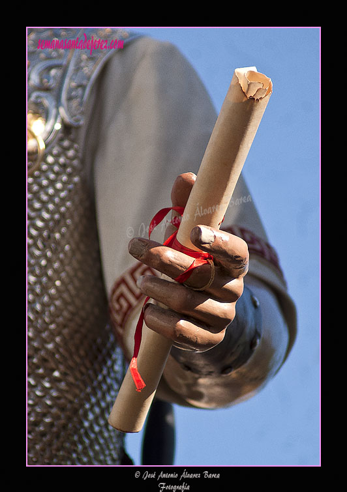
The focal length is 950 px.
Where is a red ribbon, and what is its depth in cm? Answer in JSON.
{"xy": [181, 279], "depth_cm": 73.3}
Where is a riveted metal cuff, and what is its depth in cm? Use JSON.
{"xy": [231, 342], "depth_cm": 88.2}
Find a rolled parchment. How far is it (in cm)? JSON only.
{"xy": [199, 212], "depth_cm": 73.3}
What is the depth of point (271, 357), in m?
0.964
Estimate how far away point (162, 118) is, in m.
1.087
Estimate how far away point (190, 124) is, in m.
1.075
